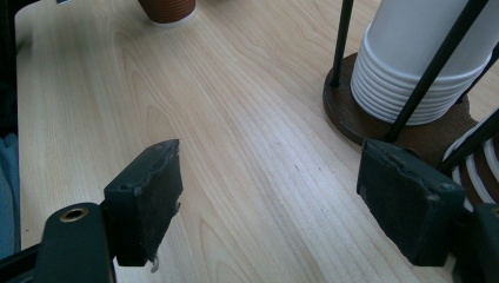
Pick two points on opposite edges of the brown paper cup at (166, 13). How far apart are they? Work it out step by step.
Real size ≈ 5.6 cm
Edge pixels: (146, 13), (193, 13)
Size in pixels = 193 − 146 = 47 px
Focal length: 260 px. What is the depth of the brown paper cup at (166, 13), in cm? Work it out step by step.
Depth = focal length × real size ÷ size in pixels = 260 × 5.6 ÷ 47 = 31.0 cm
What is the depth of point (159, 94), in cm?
25.4
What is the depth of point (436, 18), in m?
0.13
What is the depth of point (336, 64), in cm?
19.8
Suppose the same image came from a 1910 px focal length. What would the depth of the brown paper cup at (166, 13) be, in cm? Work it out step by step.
Depth = focal length × real size ÷ size in pixels = 1910 × 5.6 ÷ 47 = 227.6 cm
